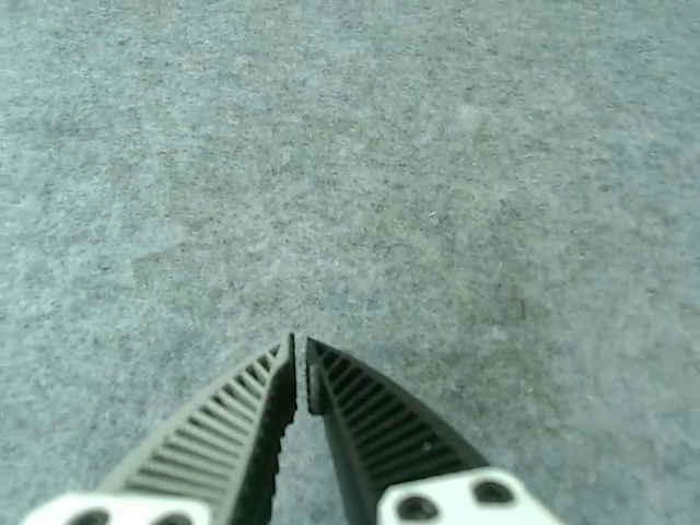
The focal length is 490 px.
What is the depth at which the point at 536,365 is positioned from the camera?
0.18 meters

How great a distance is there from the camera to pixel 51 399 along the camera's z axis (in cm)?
16.9

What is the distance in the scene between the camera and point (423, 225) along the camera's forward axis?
0.694 feet

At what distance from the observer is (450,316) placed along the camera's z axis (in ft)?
0.62

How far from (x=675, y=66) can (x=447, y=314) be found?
8.24 inches

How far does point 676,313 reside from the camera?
0.20 meters

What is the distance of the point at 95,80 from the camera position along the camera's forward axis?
9.70 inches

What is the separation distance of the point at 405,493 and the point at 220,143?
0.629 feet

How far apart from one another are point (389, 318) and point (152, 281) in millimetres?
93

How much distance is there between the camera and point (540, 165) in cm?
23.2

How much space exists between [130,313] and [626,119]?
24.8 centimetres

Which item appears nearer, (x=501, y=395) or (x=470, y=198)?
(x=501, y=395)

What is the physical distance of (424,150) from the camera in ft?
0.77

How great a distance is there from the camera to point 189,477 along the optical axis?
8.0cm

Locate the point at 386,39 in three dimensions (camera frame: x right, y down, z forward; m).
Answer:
(0.021, -0.123, 0.273)

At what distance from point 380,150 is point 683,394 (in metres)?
0.16

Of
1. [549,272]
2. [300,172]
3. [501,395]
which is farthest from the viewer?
[300,172]

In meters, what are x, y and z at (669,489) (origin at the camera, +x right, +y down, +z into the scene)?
(0.107, 0.075, 0.163)

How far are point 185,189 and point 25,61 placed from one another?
123mm

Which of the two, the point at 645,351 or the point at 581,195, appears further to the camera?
the point at 581,195

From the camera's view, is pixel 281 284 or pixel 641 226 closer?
pixel 281 284

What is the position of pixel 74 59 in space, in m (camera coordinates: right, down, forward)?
(-0.140, -0.104, 0.254)

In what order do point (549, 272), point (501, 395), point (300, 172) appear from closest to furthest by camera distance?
1. point (501, 395)
2. point (549, 272)
3. point (300, 172)
